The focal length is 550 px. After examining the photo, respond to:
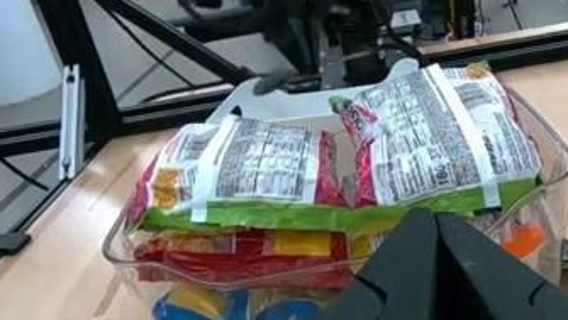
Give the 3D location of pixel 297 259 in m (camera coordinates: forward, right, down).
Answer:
(0.303, 0.008, 0.054)

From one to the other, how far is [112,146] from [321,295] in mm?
539

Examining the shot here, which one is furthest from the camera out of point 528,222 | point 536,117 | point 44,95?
point 44,95

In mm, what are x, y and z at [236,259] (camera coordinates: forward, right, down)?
(307, -24, 53)

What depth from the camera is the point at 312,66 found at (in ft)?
1.704

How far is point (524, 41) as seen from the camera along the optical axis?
2.434 ft

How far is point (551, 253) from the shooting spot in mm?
288

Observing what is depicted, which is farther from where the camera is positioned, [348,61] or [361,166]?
[348,61]

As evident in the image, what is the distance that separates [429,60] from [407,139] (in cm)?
49.8

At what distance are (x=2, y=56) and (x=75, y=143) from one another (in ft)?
12.116

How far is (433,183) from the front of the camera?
274 mm

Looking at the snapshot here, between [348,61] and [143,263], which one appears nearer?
[143,263]

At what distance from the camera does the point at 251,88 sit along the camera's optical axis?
62.8cm

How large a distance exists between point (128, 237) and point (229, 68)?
1.535 ft

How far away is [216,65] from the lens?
748mm

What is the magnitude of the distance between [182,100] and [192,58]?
0.324 ft

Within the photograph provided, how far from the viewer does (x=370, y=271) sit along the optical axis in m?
0.076

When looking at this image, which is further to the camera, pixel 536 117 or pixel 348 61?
pixel 348 61

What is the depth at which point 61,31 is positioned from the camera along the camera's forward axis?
747 mm

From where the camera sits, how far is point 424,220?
0.095 m

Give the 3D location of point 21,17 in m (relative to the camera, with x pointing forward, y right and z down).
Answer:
(3.904, -1.677, -0.932)

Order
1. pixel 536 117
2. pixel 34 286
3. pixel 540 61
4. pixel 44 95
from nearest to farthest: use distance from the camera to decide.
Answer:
pixel 536 117
pixel 34 286
pixel 540 61
pixel 44 95

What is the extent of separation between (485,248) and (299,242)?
22.4 centimetres
